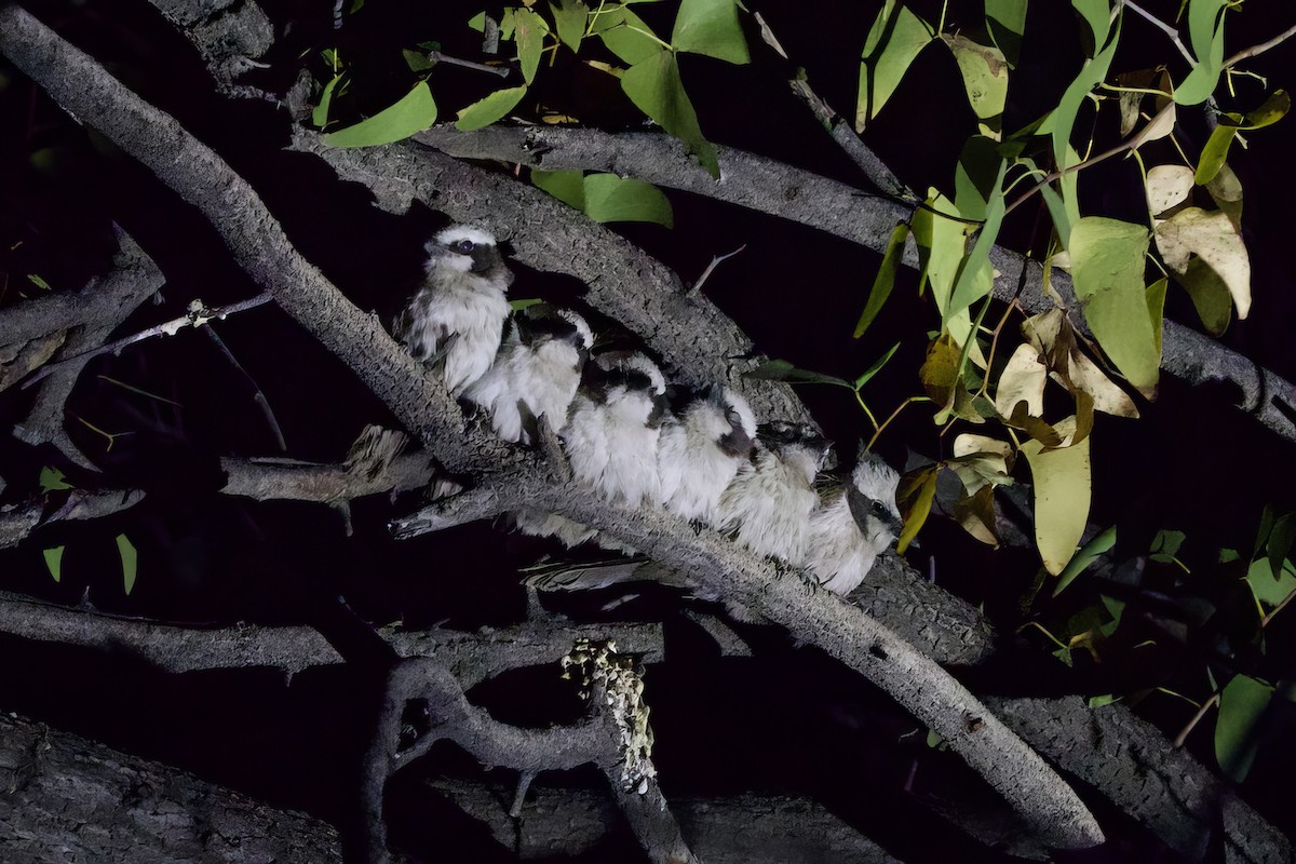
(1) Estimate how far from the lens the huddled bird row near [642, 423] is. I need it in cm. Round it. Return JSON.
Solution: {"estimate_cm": 60}
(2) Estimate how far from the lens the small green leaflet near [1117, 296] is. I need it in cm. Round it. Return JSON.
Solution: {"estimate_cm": 49}
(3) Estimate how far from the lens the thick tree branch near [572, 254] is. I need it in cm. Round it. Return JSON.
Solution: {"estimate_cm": 62}
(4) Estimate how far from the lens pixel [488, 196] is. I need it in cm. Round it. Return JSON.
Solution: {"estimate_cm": 60}
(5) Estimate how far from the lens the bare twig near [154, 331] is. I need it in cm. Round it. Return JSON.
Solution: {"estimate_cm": 52}
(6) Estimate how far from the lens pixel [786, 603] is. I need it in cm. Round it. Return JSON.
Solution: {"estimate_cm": 61}
